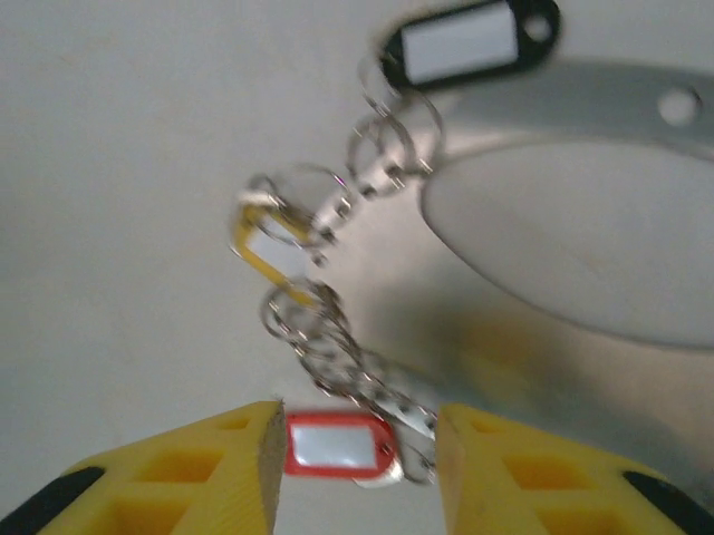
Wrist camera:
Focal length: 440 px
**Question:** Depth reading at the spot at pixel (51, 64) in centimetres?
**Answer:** Estimated at 17.1 centimeters.

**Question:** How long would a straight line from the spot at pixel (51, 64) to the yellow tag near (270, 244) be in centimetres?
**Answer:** About 11.7 centimeters apart.

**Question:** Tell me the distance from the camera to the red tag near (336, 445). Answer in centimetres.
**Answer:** 15.2 centimeters or so.

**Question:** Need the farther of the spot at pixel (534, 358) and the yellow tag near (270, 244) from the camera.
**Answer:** The yellow tag near (270, 244) is the more distant one.

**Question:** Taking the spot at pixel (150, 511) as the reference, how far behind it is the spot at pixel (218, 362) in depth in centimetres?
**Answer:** Approximately 10.3 centimeters.

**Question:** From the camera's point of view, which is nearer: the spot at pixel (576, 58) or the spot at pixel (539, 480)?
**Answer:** Should be the spot at pixel (539, 480).

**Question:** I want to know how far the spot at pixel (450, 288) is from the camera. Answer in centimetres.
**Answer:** The depth is 13.5 centimeters.

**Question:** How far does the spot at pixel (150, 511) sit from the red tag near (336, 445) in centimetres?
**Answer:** 9.9 centimeters

